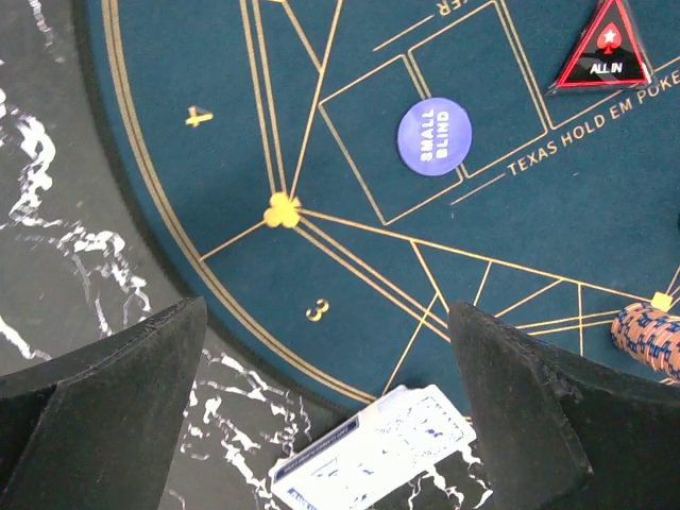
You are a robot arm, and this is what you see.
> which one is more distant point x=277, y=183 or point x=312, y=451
point x=312, y=451
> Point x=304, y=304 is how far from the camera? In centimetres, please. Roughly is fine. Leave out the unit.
29
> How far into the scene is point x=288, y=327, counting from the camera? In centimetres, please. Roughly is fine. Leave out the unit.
30
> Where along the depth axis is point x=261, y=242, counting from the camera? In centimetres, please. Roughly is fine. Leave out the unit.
28
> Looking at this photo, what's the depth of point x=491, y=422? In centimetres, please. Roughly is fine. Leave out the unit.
11
